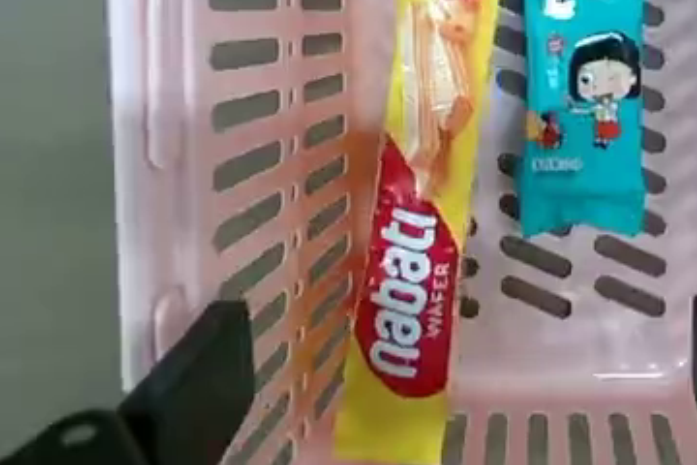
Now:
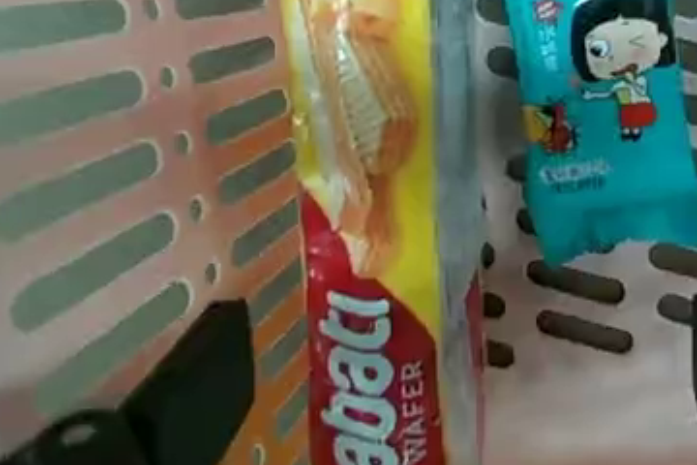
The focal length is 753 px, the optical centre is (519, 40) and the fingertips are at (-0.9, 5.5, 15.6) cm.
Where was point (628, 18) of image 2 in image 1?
[611, 60]
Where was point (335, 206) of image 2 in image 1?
[411, 148]
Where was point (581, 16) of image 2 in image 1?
[579, 54]
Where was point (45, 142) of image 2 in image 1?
[237, 74]
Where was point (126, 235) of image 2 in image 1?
[261, 149]
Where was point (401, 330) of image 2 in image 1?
[441, 240]
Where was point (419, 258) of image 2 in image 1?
[460, 194]
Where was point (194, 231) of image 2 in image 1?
[289, 160]
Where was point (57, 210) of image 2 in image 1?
[236, 120]
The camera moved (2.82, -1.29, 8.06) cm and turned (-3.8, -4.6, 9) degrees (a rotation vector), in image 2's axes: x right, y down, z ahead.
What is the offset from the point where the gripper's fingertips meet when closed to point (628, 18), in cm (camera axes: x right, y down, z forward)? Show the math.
Same point in image 1: (611, 60)
Lens distortion: small
Without the rotation = (611, 60) rotated by (3.8, 4.6, -9) degrees = (671, -9)
Shift in x = 671 − 628 = 43 px
Pixels from centre = 671 − 519 = 152 px
Depth = (focal length × move right − pixels from centre × move ahead) / shift = (753 × 2.82 − 152 × 8.06) / 43 = (2123.46 − 1225.12) / 43 = 898.34 / 43 = 20.9 cm
Right of the camera = (x − centre x) × depth / focal length = (628 − 519) × 20.9 / 753 = 3.0 cm
Down from the camera = (y − centre y) × depth / focal length = (18 − 40) × 20.9 / 753 = -0.6 cm
From the fingertips = (right, down, depth) − fingertips = (3.0, -0.6, 20.9) − (-0.9, 5.5, 15.6) = (3.9, -6.1, 5.3) cm
If I closed now, would that point be between the fingertips? no
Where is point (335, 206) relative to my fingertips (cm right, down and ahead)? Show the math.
Same point in image 1: (411, 148)
Lens distortion: small
Without the rotation = (411, 148) rotated by (3.8, 4.6, -9) degrees = (487, 108)
Shift in x = 487 − 335 = 152 px
Pixels from centre = 487 − 519 = -32 px
Depth = (focal length × move right − pixels from centre × move ahead) / shift = (753 × 2.82 − (-32) × 8.06) / 152 = (2123.46 − (-257.92)) / 152 = 2381.38 / 152 = 15.7 cm
Right of the camera = (x − centre x) × depth / focal length = (335 − 519) × 15.7 / 753 = -3.8 cm
Down from the camera = (y − centre y) × depth / focal length = (206 − 40) × 15.7 / 753 = 3.5 cm
From the fingertips = (right, down, depth) − fingertips = (-3.8, 3.5, 15.7) − (-0.9, 5.5, 15.6) = (-2.9, -2.0, 0.1) cm
If I closed now, would that point be between the fingertips? no
